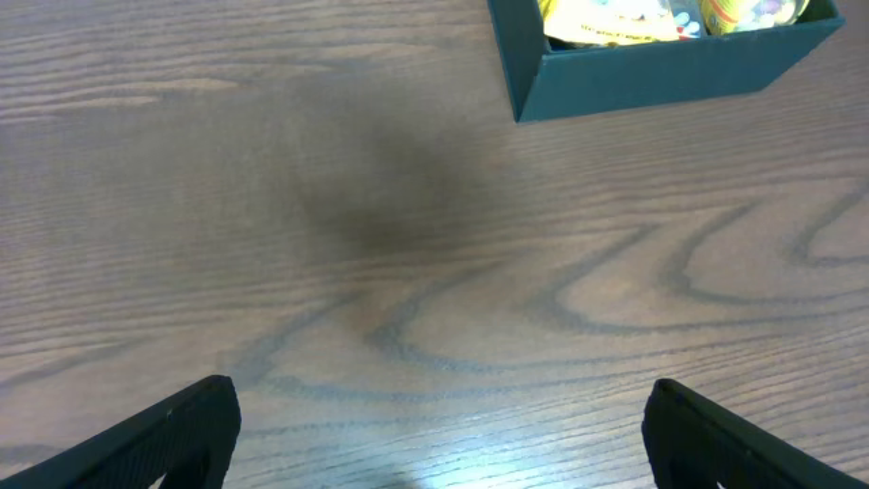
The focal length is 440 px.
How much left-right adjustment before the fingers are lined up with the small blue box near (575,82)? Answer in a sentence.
Lining my fingers up with the small blue box takes a sideways move of 9.1cm to the right.

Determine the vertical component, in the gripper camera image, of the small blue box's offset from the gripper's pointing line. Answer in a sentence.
The gripper-frame vertical offset from the gripper line to the small blue box comes out to 4.1cm up.

